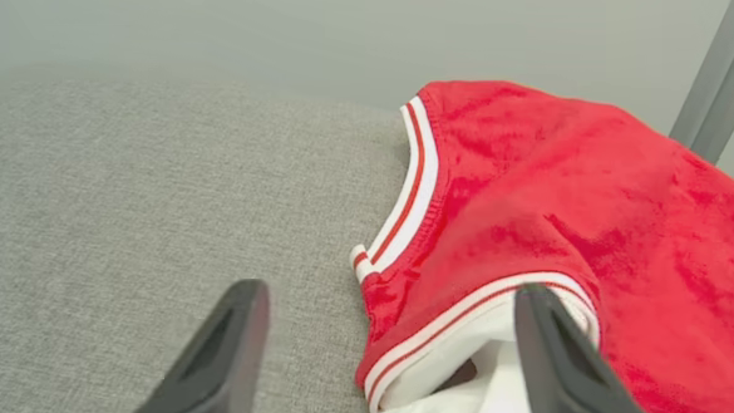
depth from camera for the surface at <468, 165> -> roughly 331 millimeters
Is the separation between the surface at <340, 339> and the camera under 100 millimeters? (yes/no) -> no
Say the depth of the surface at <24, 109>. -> roughly 377 millimeters
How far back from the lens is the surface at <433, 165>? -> roughly 316 millimeters
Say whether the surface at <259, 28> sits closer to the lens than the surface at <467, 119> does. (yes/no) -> no
